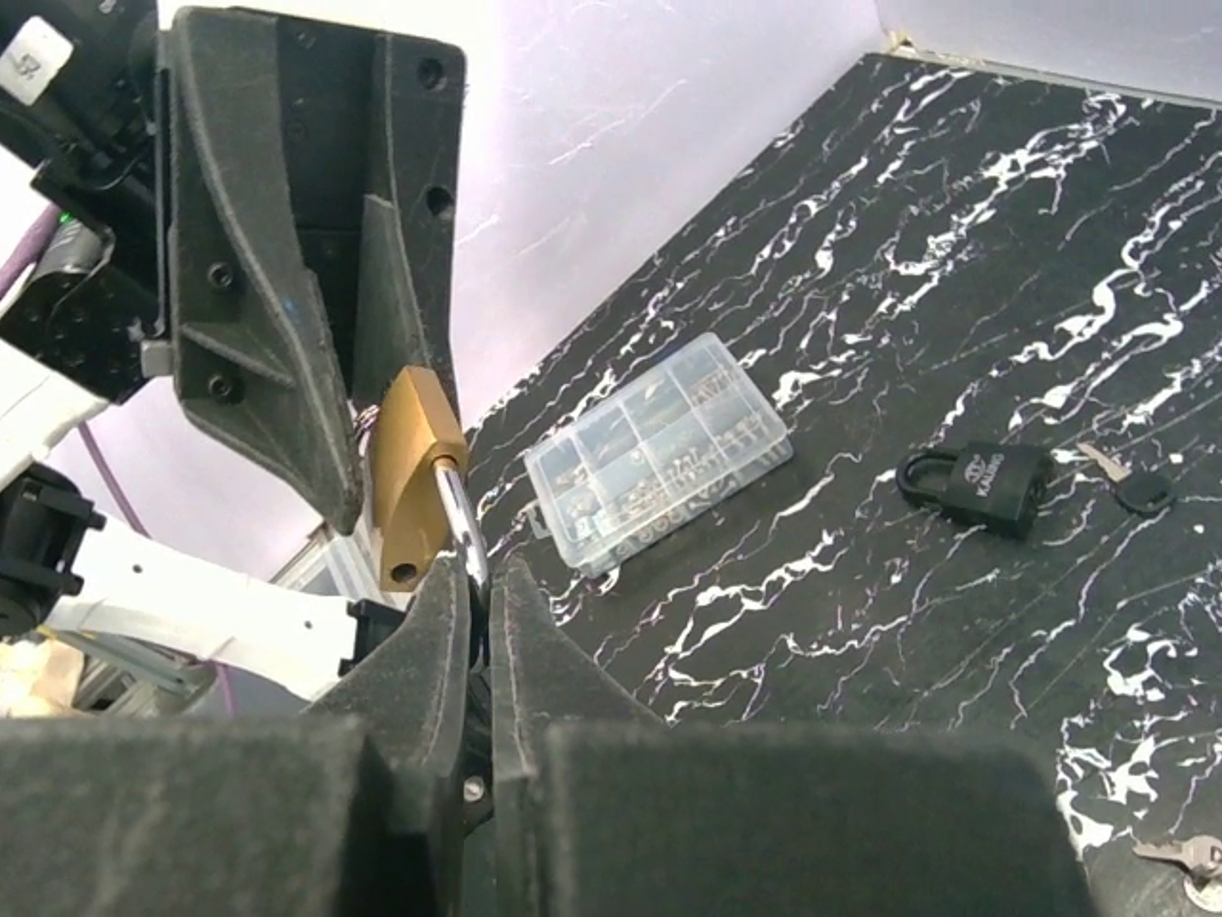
[request] Please tell me the depth of the black padlock at (984, 482) as seen from the camera. Give it in inches.
[reply] 20.7 inches
[request] how long the black padlock at (984, 482) in real life
Give it in inches.
[reply] 3.5 inches
[request] Verify: width of the black padlock at (984, 482) > 0.9 inches? Reply YES or NO.
[reply] YES
